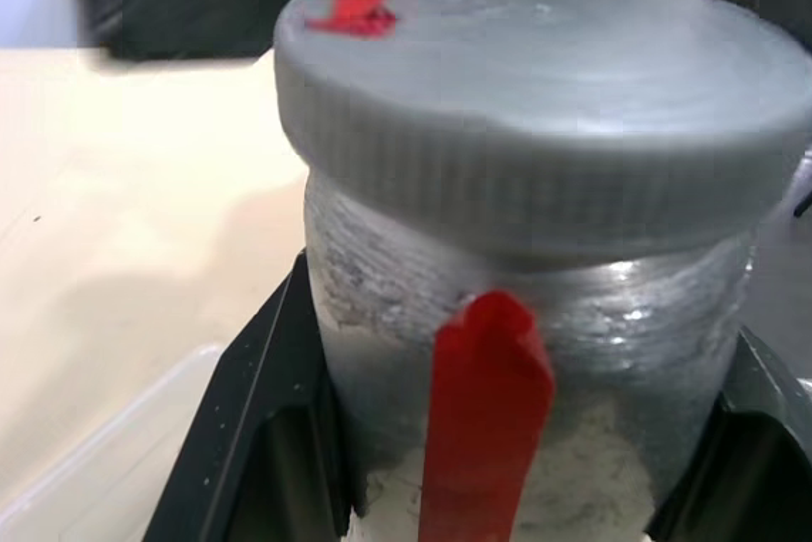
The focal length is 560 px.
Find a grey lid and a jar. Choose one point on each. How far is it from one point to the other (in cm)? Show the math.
Grey lid: at (495, 151), depth ≈ 5.1 cm
Jar: at (593, 201), depth ≈ 5.2 cm
Offset across the image ≈ 1.0 cm
Depth offset = 5.2 - 5.1 = 0.1 cm
Straight-line distance = sqrt(offset across the image^2 + depth offset^2) = sqrt(1.0^2 + 0.1^2) = 1.0 cm
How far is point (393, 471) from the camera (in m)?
0.062
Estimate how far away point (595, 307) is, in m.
0.055
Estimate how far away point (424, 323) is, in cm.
5.5
